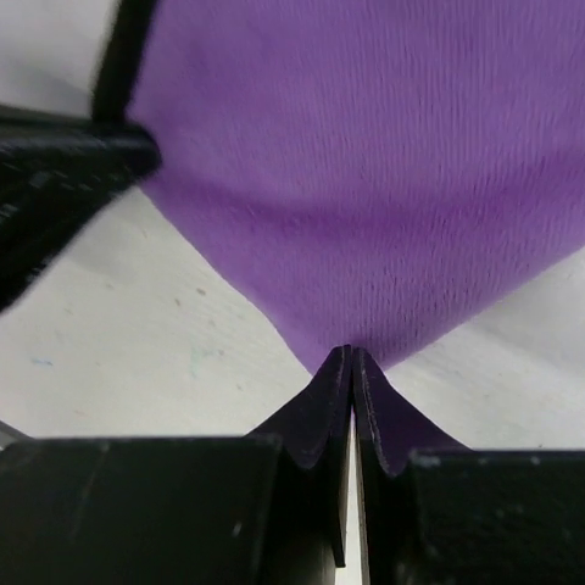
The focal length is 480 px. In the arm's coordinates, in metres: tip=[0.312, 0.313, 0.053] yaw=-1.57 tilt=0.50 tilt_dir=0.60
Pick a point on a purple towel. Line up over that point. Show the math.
Purple towel: at (383, 161)
Going straight down, the gripper lands at: (362, 338)
Offset right in the image ≈ 0.002 m
Offset up in the image ≈ 0.055 m
Image right, in the arm's axes = (cos(yaw), sin(yaw)) = (cos(-1.57), sin(-1.57)) = (0.001, -1.000)
Image up, in the arm's axes = (-sin(yaw), cos(yaw)) = (1.000, 0.001)
Move = offset right × image right + offset up × image up = 0.002 × (0.001, -1.000) + 0.055 × (1.000, 0.001) = (0.055, -0.002) m
Target = tip + move = (0.312, 0.313) + (0.055, -0.002) = (0.367, 0.311) m
Distance to move = √(0.055² + (-0.002)²) = 0.055 m
Lined up already (within 0.02 m)? 0.055 ≥ 0.02, so no
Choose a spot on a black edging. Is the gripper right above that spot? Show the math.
Black edging: at (122, 55)
Going straight down, the gripper lands at: (362, 338)
Offset right in the image ≈ -0.085 m
Offset up in the image ≈ 0.085 m
Image right, in the arm's axes = (cos(yaw), sin(yaw)) = (cos(-1.57), sin(-1.57)) = (0.001, -1.000)
Image up, in the arm's axes = (-sin(yaw), cos(yaw)) = (1.000, 0.001)
Move = offset right × image right + offset up × image up = -0.085 × (0.001, -1.000) + 0.085 × (1.000, 0.001) = (0.085, 0.085) m
Target = tip + move = (0.312, 0.313) + (0.085, 0.085) = (0.397, 0.398) m
Distance to move = √(0.085² + 0.085²) = 0.120 m
Lined up (within 0.02 m)? 0.120 ≥ 0.02, so no
